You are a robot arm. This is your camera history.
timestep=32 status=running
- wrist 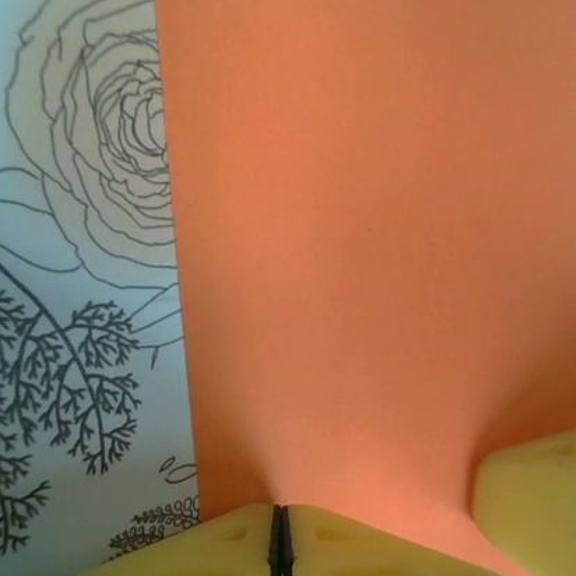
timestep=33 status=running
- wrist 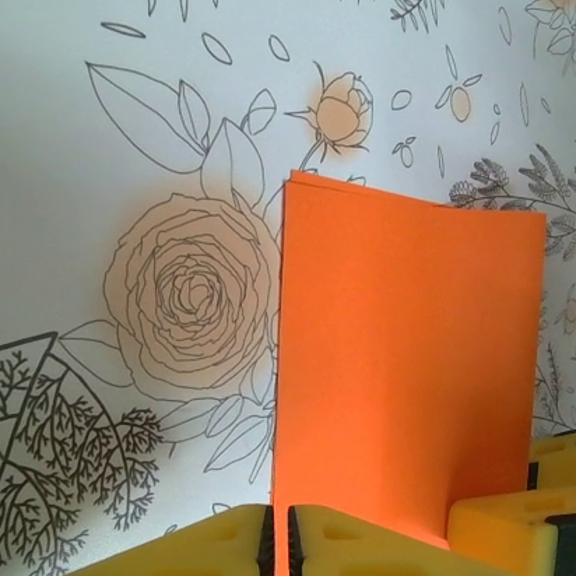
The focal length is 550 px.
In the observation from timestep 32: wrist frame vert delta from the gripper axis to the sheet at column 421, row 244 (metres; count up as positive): +0.04
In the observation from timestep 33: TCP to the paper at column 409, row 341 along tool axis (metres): 0.06
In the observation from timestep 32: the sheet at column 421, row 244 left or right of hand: right
